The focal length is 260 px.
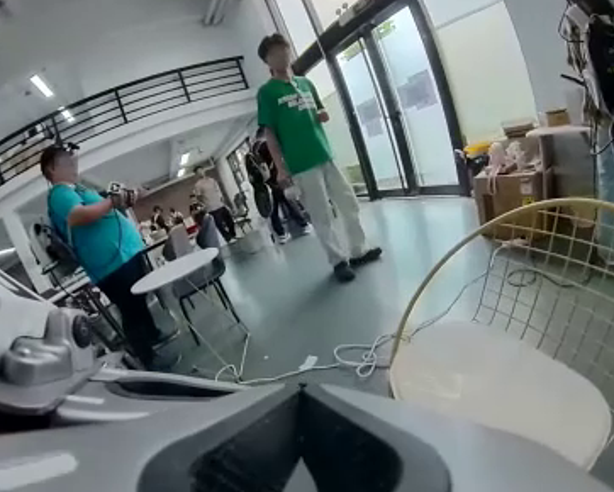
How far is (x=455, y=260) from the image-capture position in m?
1.59

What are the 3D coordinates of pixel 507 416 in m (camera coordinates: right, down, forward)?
(0.311, 0.256, 0.290)

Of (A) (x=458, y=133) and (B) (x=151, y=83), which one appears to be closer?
(A) (x=458, y=133)

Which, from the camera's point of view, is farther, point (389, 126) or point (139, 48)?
point (139, 48)

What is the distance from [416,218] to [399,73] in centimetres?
174.2

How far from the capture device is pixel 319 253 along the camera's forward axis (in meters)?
2.52

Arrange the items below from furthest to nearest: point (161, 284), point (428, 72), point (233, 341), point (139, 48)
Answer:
point (139, 48), point (428, 72), point (233, 341), point (161, 284)

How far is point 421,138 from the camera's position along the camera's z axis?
283.5cm

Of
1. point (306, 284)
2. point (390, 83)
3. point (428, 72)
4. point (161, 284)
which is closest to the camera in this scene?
point (161, 284)

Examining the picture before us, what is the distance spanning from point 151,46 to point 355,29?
151.40 inches

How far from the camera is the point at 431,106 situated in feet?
8.33

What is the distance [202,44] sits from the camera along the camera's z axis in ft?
13.84

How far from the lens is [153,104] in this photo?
3925mm

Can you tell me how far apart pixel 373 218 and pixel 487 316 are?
2.06 meters

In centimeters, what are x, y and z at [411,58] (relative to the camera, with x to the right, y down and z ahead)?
(116.8, -210.3, 244.2)

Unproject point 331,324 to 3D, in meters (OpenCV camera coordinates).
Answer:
(0.141, 0.447, 1.414)

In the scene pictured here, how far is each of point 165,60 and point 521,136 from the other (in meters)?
5.59

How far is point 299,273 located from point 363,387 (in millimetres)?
1351

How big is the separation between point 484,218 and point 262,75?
446.9cm

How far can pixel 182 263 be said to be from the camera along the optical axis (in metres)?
1.23

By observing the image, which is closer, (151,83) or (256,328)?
(256,328)

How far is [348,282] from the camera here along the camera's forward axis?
181.6cm

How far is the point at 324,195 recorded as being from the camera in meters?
1.83
